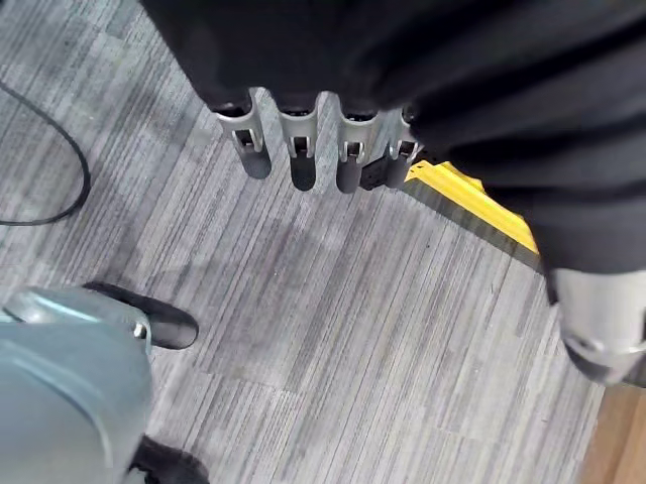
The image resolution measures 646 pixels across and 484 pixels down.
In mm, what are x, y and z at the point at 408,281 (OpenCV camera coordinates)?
(172, 48, 691)

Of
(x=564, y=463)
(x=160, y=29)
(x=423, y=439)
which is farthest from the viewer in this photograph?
(x=564, y=463)

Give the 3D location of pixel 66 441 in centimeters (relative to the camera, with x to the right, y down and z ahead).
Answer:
(-16.4, 11.3, 19.4)

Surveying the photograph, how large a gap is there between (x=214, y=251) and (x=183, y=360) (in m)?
0.203

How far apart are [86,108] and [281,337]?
1.613 feet

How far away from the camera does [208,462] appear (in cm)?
58.9

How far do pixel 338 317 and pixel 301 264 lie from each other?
13.7cm

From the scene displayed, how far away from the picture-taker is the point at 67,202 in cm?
47.4

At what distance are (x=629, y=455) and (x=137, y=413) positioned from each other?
1.312 m

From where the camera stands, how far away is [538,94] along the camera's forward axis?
0.056 m

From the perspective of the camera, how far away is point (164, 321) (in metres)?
0.513

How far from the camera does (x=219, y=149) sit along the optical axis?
0.533 m

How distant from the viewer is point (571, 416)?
974 millimetres

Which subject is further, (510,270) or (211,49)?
(510,270)

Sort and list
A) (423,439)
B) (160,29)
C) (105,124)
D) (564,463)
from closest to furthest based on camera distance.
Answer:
(160,29) < (105,124) < (423,439) < (564,463)

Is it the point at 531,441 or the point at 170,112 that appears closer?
the point at 170,112

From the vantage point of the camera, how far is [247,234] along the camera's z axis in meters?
0.568

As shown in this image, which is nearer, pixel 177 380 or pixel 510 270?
pixel 177 380

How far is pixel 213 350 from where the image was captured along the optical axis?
0.572 metres

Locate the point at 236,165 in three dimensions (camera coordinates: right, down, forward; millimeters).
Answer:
(-161, -163, 544)

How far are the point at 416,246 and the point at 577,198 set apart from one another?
628 millimetres

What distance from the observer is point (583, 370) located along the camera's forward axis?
119 mm

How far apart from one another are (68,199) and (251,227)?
0.272 m
